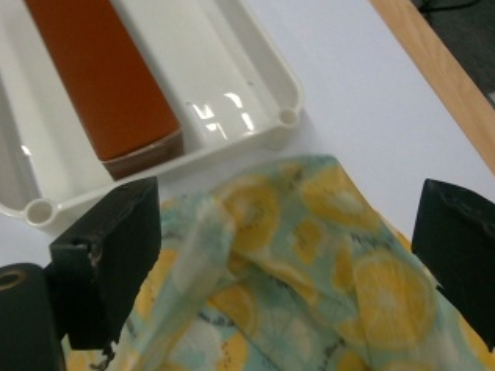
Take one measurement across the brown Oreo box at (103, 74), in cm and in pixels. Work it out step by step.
Real size ~ 4.7 cm
Edge pixels: (68, 91), (142, 56)
Size in pixels = sqrt((142 - 68)**2 + (91 - 56)**2) = 82 px
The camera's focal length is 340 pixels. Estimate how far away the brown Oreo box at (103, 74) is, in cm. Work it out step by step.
Depth = focal length * real size / size in pixels = 340 * 4.7 / 82 = 19.5 cm
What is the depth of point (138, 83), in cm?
19.9
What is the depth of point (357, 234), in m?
0.20
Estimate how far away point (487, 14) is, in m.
1.48
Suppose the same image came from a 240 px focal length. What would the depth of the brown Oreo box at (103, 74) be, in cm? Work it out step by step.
Depth = focal length * real size / size in pixels = 240 * 4.7 / 82 = 13.8 cm
